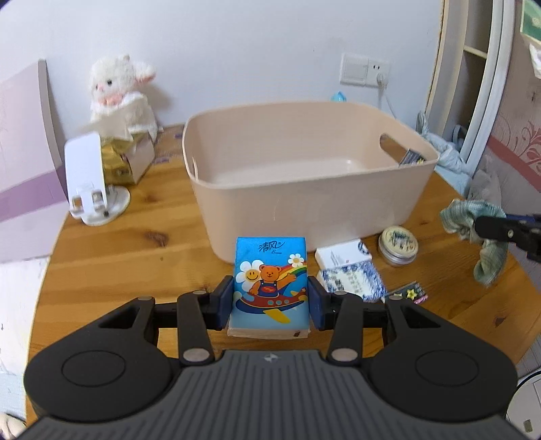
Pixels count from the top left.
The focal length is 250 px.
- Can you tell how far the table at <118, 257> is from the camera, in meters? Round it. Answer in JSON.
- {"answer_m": 0.29}
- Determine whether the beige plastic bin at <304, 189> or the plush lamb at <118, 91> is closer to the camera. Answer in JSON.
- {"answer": "beige plastic bin"}
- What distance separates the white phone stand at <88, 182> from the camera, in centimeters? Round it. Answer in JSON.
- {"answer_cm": 29}
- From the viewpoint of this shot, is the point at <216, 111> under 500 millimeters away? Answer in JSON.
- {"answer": true}
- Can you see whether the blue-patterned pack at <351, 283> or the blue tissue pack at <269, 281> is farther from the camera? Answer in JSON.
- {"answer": "blue-patterned pack"}
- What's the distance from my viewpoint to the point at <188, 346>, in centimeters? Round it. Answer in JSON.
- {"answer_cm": 6}
